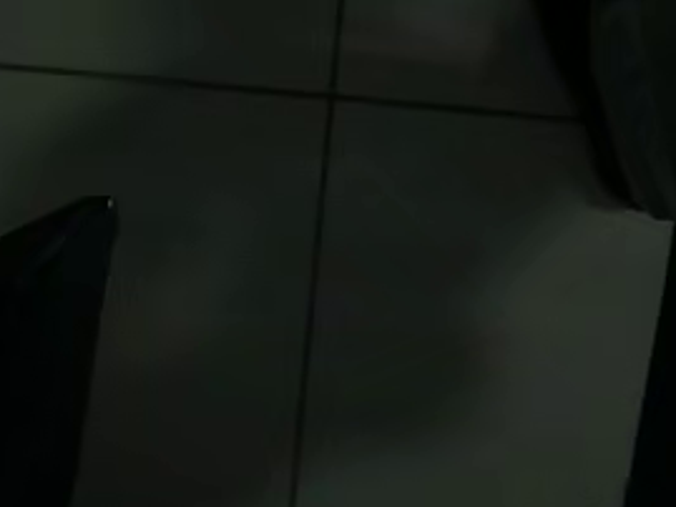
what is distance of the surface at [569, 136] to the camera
about 59.9 centimetres
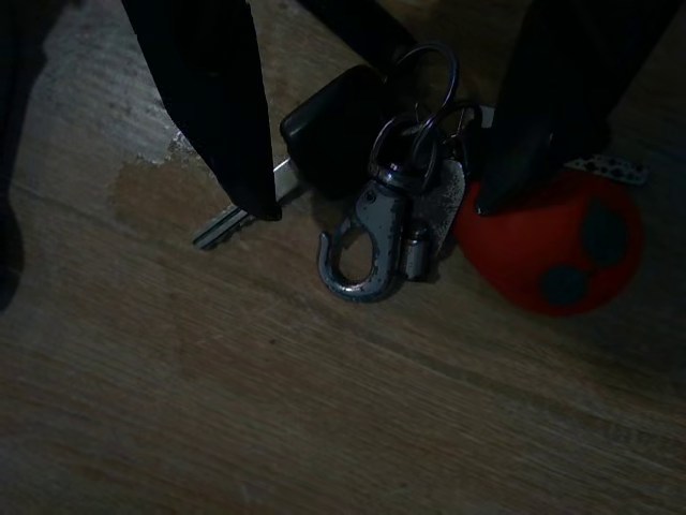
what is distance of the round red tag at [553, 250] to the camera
about 9.7 centimetres
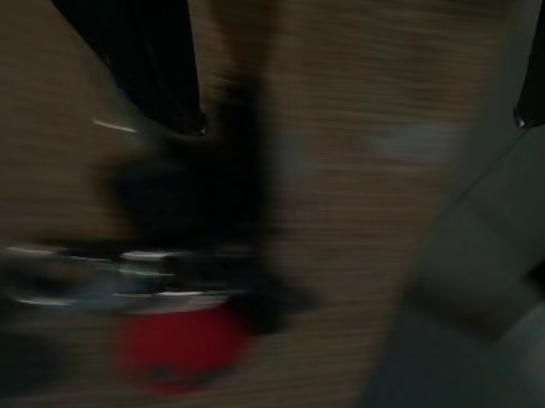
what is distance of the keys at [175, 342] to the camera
about 17.6 centimetres
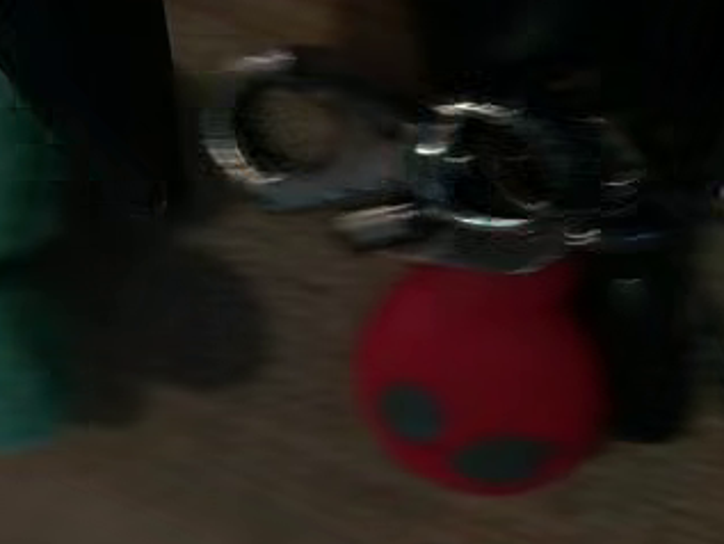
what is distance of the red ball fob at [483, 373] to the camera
about 12.4 centimetres
